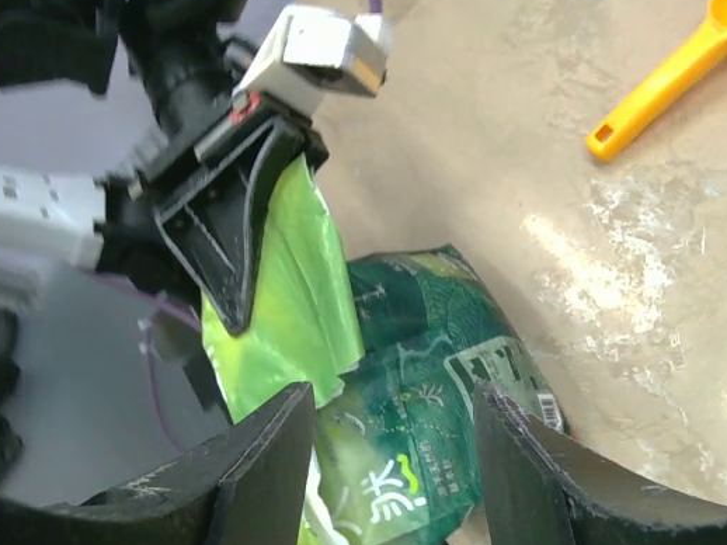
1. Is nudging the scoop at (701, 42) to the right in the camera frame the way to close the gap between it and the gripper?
no
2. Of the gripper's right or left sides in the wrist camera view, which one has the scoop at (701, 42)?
right
